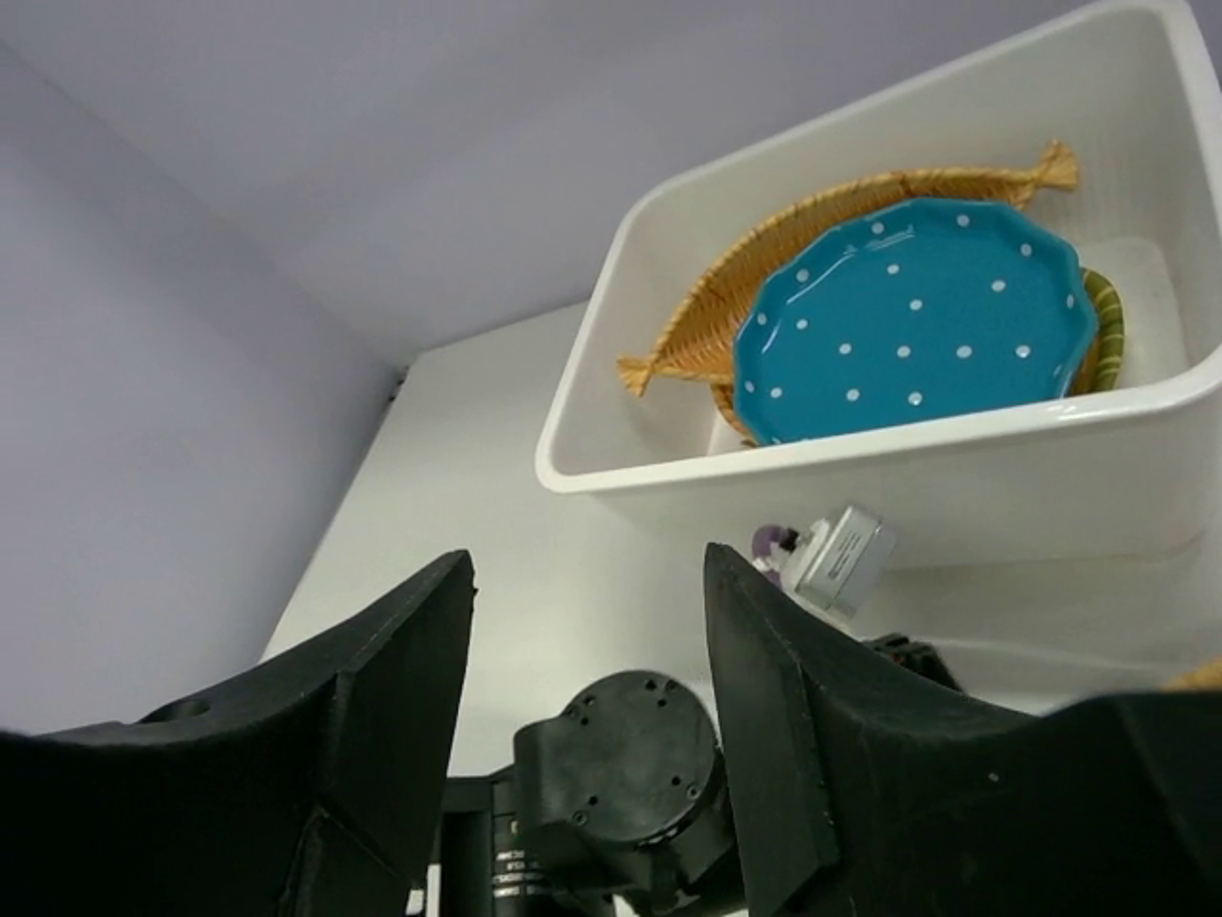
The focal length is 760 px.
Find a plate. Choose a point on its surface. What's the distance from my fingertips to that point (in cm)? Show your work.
Where the fingertips would meet: pixel (588, 561), depth ~ 14.9 cm
Plate: pixel (936, 306), depth ~ 43.5 cm
Ahead = object depth - fingertip depth = 43.5 - 14.9 = 28.6 cm
Right of the fingertips ~ 19.2 cm
Down from the fingertips ~ -11.0 cm
Total distance = sqrt(ahead**2 + right**2 + down**2) = sqrt(28.6**2 + 19.2**2 + (-11.0)**2) = 36.2 cm
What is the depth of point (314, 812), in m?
0.069
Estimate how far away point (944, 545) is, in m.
0.400
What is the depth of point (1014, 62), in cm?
42.5
